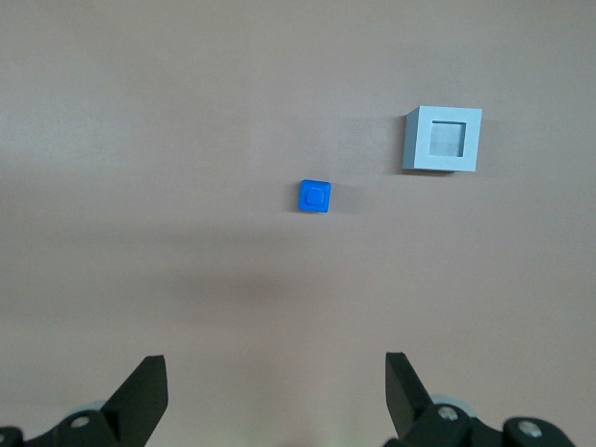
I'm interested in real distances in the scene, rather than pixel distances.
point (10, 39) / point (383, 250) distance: 0.729 m
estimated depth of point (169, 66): 0.622 m
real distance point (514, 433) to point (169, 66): 0.674 m
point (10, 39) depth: 0.630 m
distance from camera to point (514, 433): 0.088 m
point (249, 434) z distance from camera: 0.699 m
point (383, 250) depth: 0.643 m
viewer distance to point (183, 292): 0.671 m
